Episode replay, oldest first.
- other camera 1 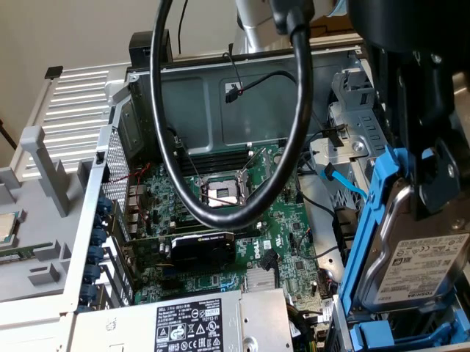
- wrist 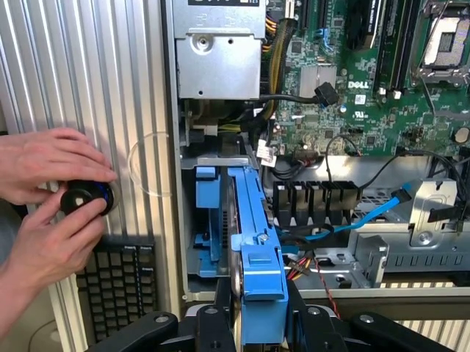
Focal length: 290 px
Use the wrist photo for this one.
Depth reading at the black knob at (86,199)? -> 37.7 cm
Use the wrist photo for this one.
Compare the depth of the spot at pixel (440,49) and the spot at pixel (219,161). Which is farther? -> the spot at pixel (440,49)
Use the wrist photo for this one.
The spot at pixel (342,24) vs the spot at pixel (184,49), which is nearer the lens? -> the spot at pixel (184,49)
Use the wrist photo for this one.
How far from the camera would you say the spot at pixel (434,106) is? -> 37.5 cm
